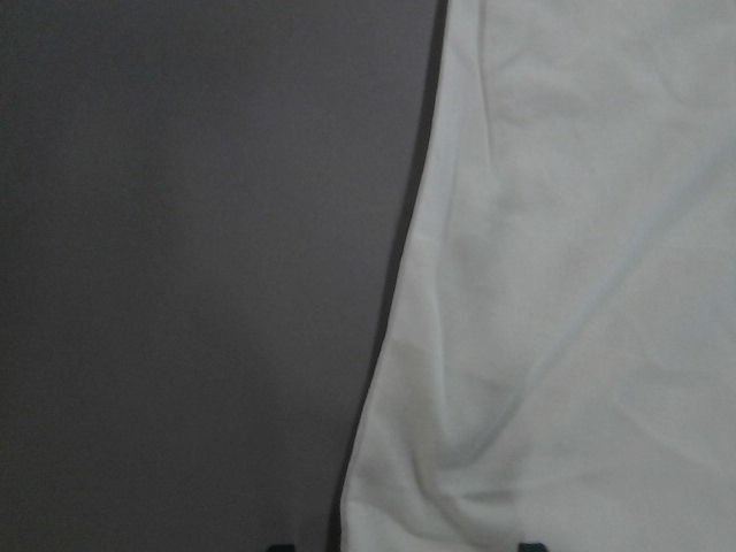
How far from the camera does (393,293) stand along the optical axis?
0.16 meters

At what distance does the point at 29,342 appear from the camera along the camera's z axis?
149mm

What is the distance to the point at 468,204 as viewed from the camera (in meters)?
0.16

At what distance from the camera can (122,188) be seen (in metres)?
0.15

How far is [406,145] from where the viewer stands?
16.4cm

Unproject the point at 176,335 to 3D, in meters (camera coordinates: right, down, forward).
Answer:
(-0.055, 0.016, 0.152)

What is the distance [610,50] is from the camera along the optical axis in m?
0.17

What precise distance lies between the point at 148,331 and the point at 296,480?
0.195 ft

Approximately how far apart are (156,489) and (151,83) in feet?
0.38

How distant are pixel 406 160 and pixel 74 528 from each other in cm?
14.0

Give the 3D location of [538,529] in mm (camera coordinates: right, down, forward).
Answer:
(49, 72, 153)

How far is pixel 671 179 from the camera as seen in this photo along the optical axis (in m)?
0.17

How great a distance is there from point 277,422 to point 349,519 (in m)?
0.03

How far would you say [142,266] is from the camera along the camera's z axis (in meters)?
0.15

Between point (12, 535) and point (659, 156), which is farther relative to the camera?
point (659, 156)

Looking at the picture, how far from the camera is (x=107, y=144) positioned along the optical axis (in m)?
0.15

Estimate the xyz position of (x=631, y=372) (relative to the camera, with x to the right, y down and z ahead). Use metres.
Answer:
(0.079, 0.028, 0.161)

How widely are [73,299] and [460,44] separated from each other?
13.8cm

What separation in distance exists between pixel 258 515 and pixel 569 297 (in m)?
0.11
